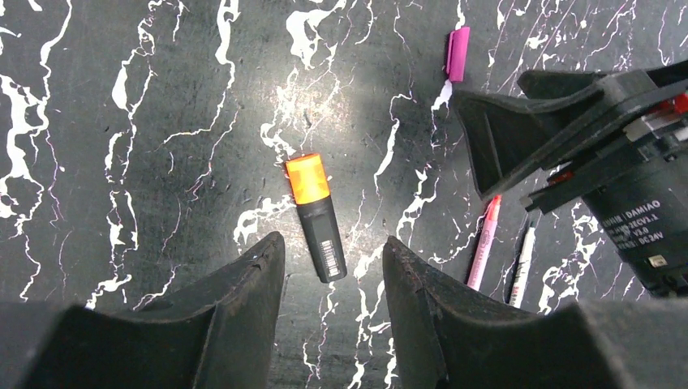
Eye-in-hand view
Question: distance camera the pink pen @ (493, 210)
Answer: About 32.5 centimeters.

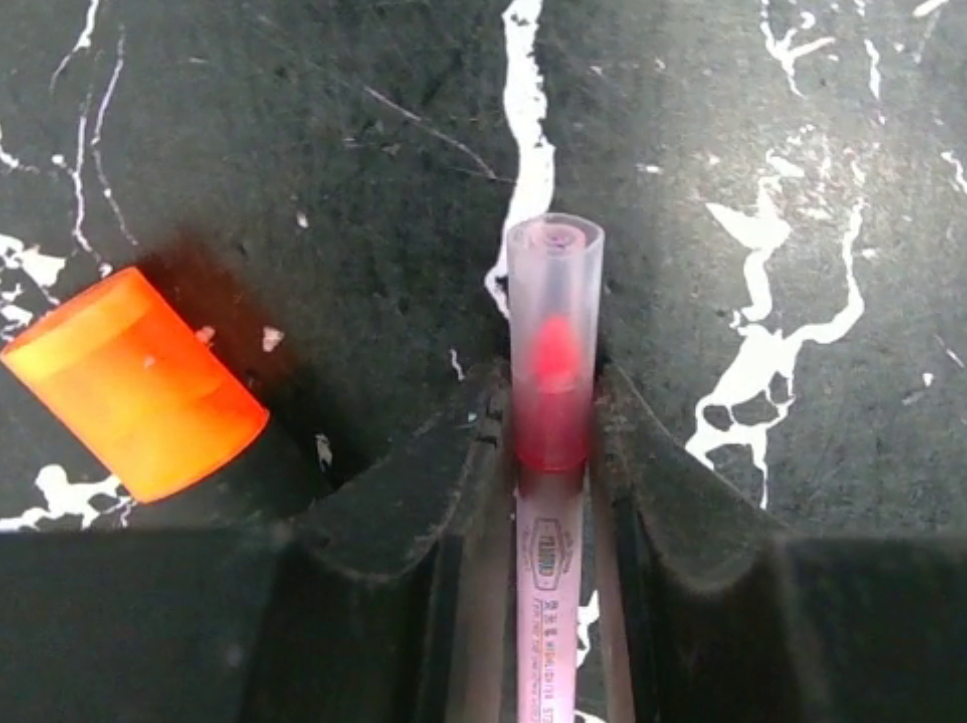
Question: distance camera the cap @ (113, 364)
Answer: About 13.0 centimeters.

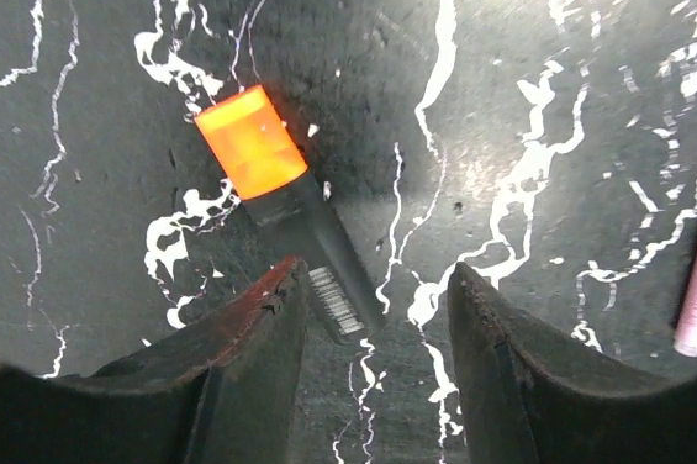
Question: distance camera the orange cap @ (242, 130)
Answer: About 17.6 centimeters.

